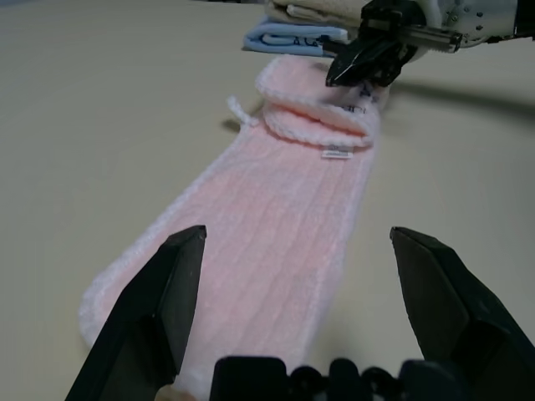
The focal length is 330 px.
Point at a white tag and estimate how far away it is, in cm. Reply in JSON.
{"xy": [331, 152], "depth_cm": 29.0}
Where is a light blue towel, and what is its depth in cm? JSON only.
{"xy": [279, 38], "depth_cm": 51.1}
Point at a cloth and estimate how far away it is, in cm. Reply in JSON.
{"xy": [276, 204], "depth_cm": 23.6}
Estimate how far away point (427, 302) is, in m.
0.09
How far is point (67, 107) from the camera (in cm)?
38.7
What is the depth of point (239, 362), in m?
0.06
